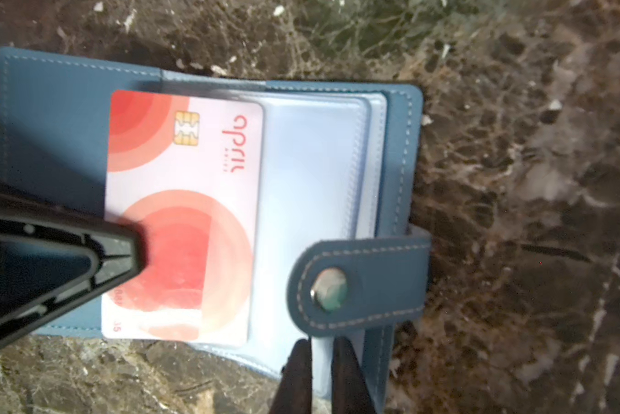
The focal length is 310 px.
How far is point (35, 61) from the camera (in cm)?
11.7
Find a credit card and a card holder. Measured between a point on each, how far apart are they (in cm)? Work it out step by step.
Credit card: at (183, 172), depth ≈ 10.7 cm
Card holder: at (55, 90), depth ≈ 11.6 cm
Difference in the image plane ≈ 6.0 cm
Depth difference = 11.6 - 10.7 = 0.9 cm
Straight-line distance = √(difference in the image plane² + depth difference²) = √(6.0² + 0.9²) = 6.1 cm
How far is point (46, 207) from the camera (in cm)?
10.1
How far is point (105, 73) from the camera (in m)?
0.116
